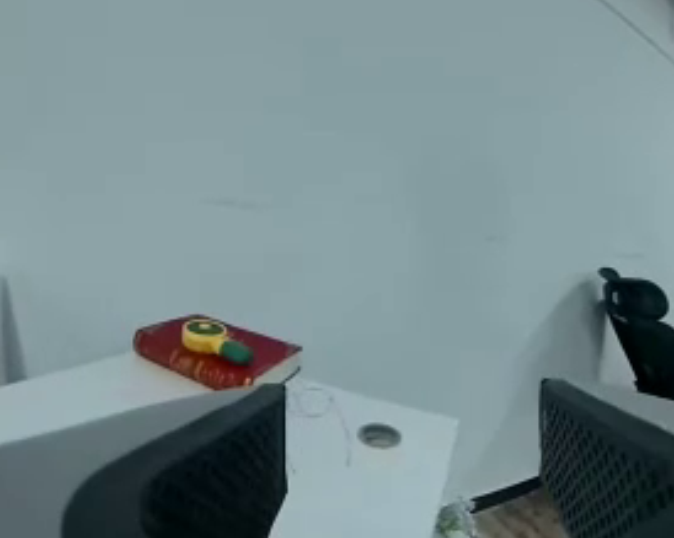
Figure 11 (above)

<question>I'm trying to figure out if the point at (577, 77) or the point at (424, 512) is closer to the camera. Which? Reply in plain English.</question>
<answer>In this photo, of the point at (577, 77) and the point at (424, 512), the one closer to the camera is the point at (424, 512).</answer>
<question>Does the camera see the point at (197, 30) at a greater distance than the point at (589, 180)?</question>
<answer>nope</answer>
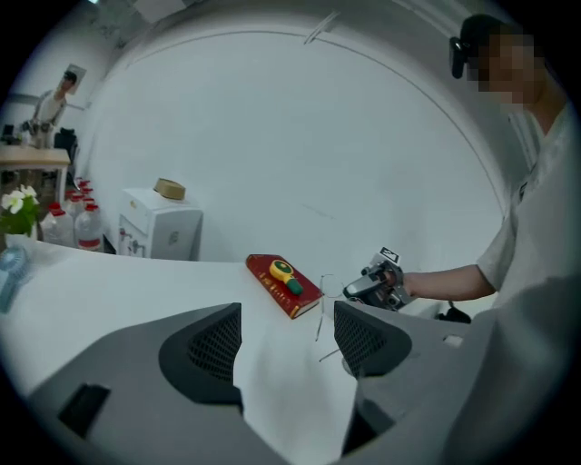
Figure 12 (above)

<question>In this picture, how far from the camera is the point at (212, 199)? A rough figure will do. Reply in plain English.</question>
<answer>The range from the camera to the point at (212, 199) is 63 centimetres.</answer>
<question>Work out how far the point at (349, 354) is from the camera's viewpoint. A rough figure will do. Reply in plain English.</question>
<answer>The point at (349, 354) lies at roughly 7 centimetres from the camera.</answer>
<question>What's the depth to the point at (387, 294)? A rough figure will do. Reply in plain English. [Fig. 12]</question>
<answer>The scene depth at the point at (387, 294) is 27 centimetres.</answer>
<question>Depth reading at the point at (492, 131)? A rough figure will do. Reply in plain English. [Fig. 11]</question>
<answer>The range from the camera to the point at (492, 131) is 105 centimetres.</answer>
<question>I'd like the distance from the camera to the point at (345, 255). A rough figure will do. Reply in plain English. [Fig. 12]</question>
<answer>Looking through the camera, the point at (345, 255) is about 65 centimetres away.</answer>
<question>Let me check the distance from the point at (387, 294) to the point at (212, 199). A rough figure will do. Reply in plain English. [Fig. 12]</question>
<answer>Going straight from the point at (387, 294) to the point at (212, 199) covers 79 centimetres.</answer>
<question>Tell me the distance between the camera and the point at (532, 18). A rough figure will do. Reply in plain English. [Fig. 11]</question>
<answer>The distance between the lens and the point at (532, 18) is 101 centimetres.</answer>
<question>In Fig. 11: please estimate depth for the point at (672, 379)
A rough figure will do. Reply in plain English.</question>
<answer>Relative to the camera, the point at (672, 379) sits at a depth of 96 centimetres.</answer>
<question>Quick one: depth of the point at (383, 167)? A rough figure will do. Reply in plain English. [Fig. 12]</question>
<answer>By my estimate, the point at (383, 167) is 57 centimetres from the camera.</answer>
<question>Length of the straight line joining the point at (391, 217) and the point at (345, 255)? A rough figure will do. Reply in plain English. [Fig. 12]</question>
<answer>The distance of the point at (391, 217) from the point at (345, 255) is about 32 centimetres.</answer>
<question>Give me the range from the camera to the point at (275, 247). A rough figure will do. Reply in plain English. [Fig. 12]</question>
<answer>The camera is separated from the point at (275, 247) by 66 centimetres.</answer>
